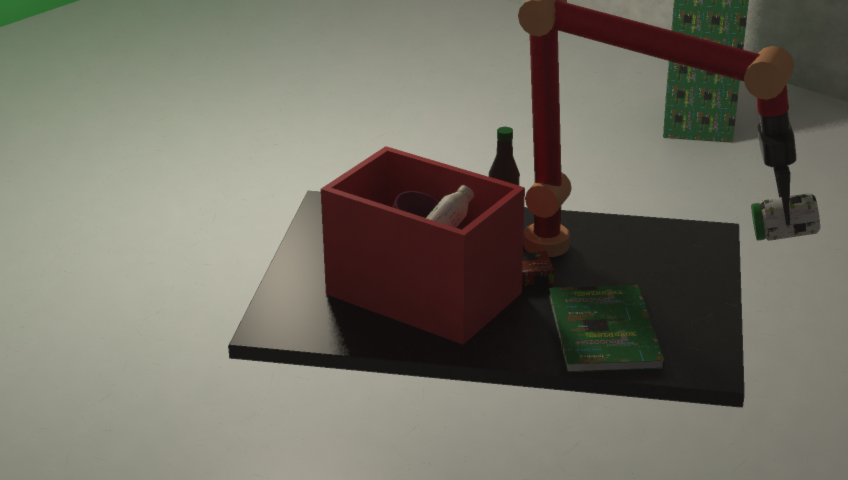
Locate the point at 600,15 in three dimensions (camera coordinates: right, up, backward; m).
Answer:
(0.306, 0.389, -2.480)

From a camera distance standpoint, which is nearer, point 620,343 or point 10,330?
point 620,343

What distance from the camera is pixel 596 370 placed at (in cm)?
241.8

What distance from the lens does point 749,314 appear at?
3702 millimetres

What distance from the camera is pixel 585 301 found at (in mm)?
2574

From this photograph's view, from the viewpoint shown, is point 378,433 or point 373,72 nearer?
point 378,433

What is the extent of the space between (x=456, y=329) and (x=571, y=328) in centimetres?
20.2

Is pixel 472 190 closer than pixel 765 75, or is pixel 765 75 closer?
pixel 765 75

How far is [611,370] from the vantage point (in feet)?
7.935

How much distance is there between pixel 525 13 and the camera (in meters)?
2.516

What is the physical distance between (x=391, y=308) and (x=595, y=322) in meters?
0.362

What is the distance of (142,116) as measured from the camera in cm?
476.0

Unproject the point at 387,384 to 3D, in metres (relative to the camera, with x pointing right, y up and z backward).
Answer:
(-0.088, -0.348, -3.450)

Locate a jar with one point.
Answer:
(775,218)

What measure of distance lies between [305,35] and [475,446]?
2.513m

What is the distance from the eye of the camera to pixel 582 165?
443.0cm

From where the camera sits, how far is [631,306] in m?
2.558

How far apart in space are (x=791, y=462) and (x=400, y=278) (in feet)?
3.857
